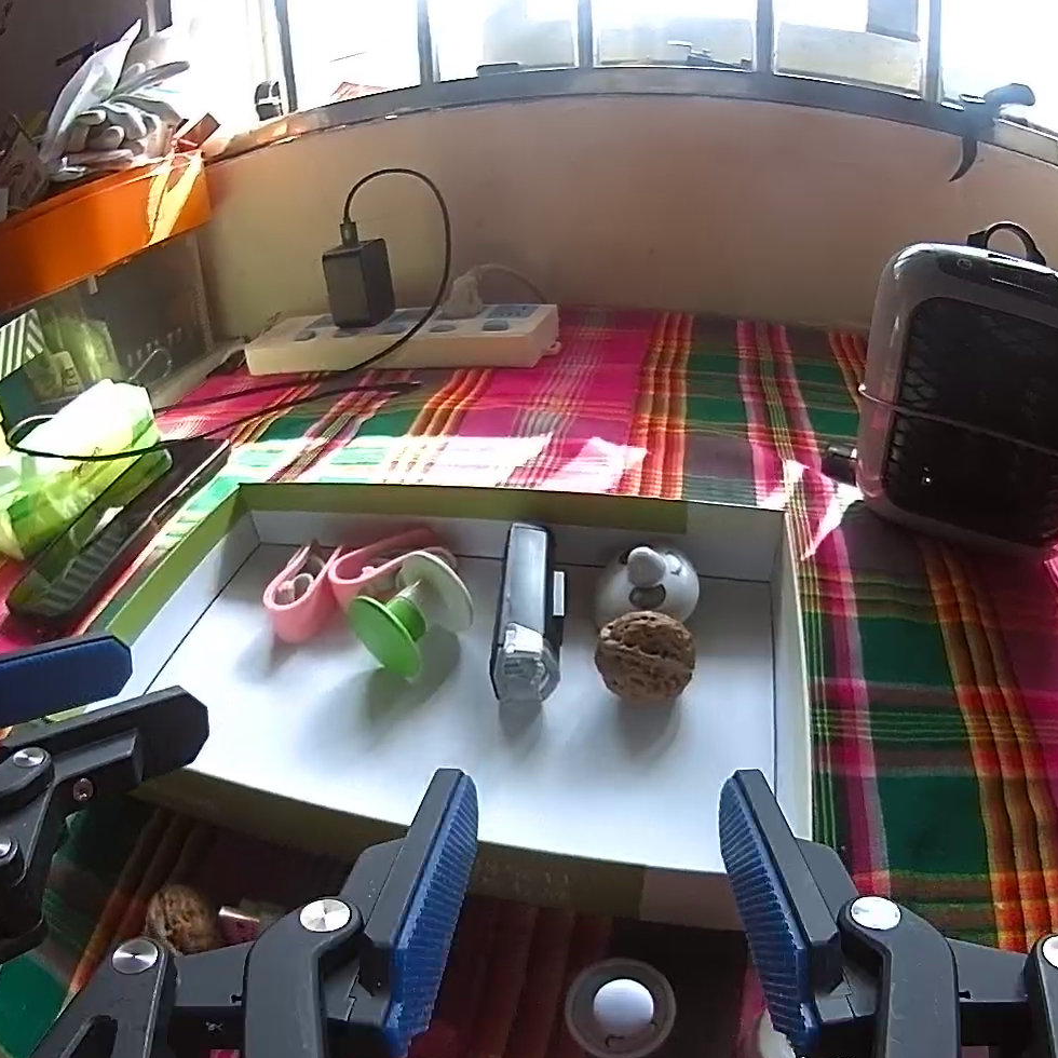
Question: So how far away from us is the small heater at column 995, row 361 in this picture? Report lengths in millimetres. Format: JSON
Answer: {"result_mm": 213}

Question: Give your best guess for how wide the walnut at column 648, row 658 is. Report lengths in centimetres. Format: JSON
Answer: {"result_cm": 3.1}

